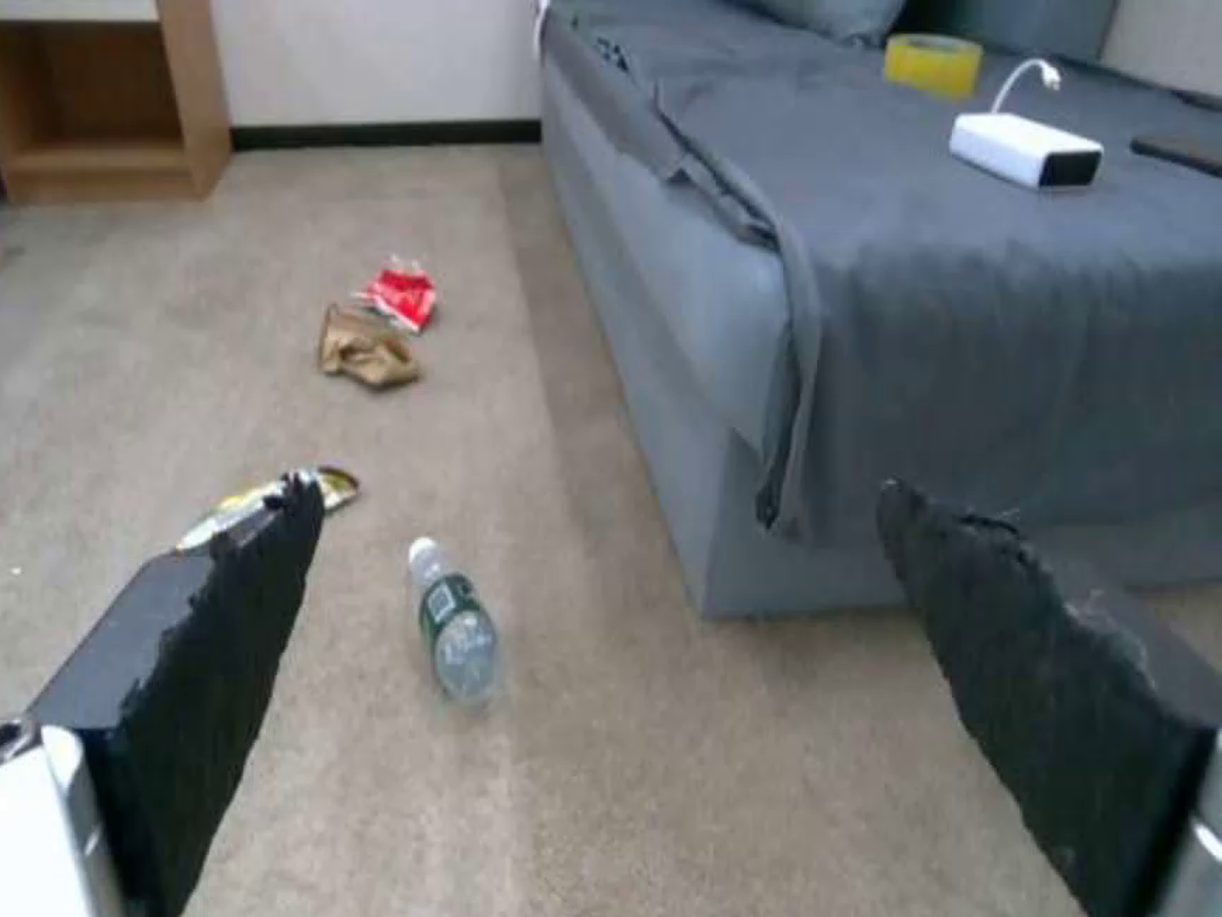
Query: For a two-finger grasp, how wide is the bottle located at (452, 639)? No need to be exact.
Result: It's about 6 centimetres across.
